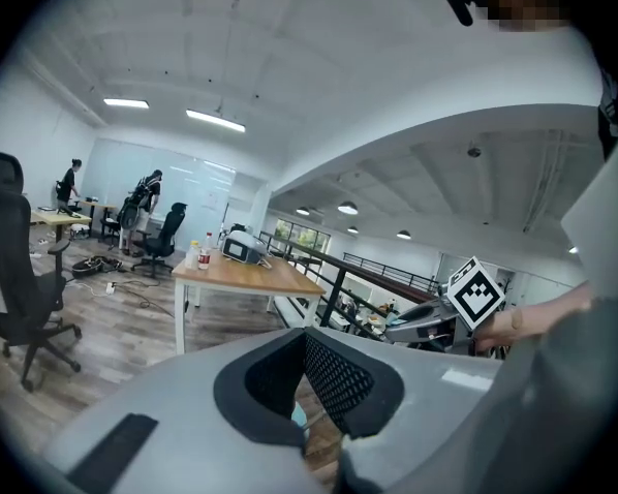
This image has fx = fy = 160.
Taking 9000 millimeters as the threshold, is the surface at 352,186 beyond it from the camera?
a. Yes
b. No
b. No

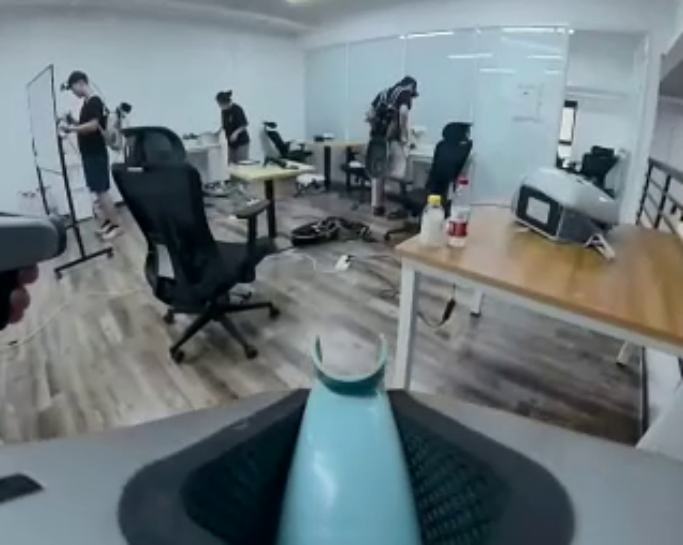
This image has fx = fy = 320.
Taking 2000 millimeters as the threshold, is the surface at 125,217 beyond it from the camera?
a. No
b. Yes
b. Yes

